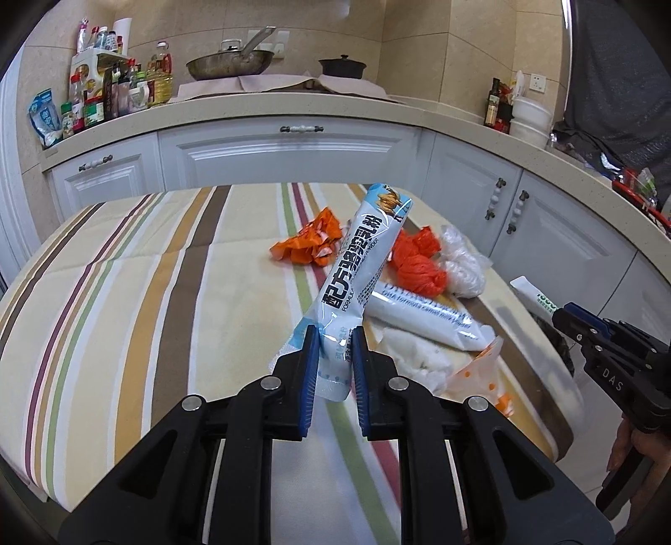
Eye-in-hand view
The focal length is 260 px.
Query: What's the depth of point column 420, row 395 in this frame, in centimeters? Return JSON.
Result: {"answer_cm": 6.8}
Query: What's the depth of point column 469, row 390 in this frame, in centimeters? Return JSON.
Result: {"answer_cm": 13.6}
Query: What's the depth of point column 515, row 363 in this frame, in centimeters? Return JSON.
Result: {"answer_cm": 18.5}
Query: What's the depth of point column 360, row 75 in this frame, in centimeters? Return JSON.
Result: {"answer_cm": 79.5}
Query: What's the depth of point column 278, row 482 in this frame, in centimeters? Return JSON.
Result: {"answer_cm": 10.9}
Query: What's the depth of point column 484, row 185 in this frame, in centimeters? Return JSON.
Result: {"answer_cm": 58.8}
